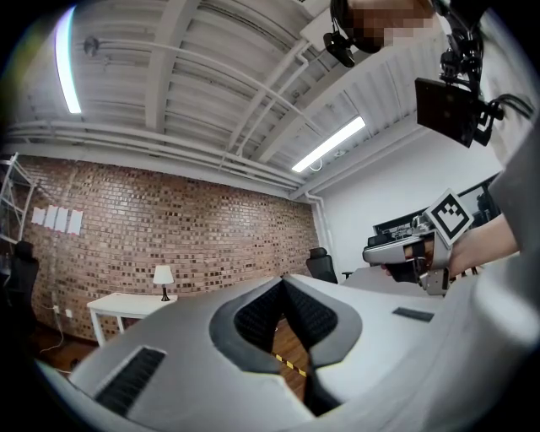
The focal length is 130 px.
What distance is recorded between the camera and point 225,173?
2003 millimetres

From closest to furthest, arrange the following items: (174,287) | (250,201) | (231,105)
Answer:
(174,287)
(231,105)
(250,201)

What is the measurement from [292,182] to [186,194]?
6.115 ft

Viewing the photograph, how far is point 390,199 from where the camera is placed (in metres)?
1.896

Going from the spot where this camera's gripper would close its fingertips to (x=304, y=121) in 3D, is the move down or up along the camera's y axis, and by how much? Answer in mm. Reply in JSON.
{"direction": "up", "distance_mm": 1168}

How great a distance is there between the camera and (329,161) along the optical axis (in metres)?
2.514

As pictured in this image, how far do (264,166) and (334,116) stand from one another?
4.261ft

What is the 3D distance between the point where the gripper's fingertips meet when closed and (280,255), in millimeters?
2188

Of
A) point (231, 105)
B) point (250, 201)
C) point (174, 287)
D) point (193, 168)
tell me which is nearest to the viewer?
point (174, 287)

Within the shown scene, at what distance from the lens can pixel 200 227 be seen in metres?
1.516

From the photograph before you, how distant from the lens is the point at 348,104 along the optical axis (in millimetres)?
1260

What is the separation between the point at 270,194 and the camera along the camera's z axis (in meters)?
2.504

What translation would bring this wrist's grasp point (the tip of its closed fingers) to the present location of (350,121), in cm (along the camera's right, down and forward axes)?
(78.1, -104.3, 96.4)

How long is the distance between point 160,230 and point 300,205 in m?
2.720

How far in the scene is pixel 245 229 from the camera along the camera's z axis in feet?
6.352

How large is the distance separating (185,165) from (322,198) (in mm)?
2869

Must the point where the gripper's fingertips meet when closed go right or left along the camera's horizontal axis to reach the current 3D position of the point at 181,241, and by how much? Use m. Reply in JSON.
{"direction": "left", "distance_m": 1.170}

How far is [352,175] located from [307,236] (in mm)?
1675

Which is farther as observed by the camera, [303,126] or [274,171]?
[274,171]

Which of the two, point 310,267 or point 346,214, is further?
point 346,214

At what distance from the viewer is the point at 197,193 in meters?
1.618

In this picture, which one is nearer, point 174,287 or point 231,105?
point 174,287

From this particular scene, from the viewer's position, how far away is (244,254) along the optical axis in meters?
1.784

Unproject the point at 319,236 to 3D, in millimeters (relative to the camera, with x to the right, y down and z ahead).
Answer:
(1044, 592, 3021)

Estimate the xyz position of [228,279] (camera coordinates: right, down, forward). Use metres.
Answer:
(-0.651, 0.894, 1.512)

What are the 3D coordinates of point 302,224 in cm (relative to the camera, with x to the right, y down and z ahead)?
(57.7, 25.5, 284.1)

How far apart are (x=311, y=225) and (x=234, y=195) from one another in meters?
1.973
